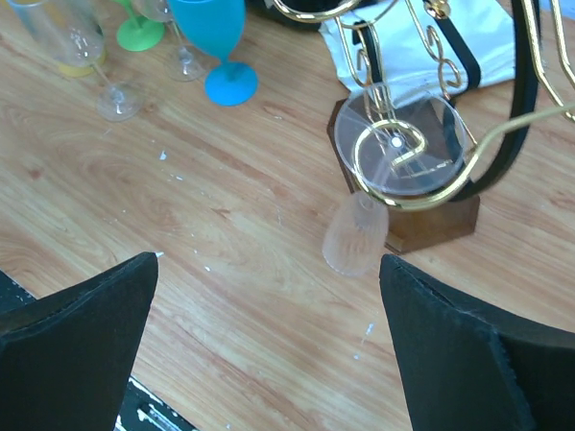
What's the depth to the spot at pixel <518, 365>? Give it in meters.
About 0.064 m.

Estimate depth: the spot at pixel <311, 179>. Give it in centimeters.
About 46.3 cm.

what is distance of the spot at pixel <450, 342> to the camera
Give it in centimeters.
About 8.9 cm.

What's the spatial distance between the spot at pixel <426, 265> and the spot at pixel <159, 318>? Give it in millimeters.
About 303 mm.

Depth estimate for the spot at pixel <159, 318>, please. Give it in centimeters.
About 41.3 cm.

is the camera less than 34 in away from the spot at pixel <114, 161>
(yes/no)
Yes.

